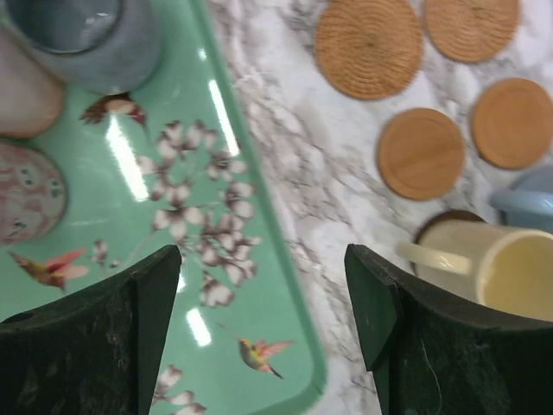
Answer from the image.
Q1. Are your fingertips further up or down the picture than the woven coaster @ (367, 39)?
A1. Down.

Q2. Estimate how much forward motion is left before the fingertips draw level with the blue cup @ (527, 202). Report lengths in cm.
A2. 9.2 cm.

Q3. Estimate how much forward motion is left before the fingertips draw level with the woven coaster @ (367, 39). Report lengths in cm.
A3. 24.9 cm.

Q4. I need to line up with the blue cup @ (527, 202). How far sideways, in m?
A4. 0.209 m to the right.

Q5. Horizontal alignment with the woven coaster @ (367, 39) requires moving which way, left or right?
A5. Right.

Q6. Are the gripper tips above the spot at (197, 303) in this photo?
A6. Yes.

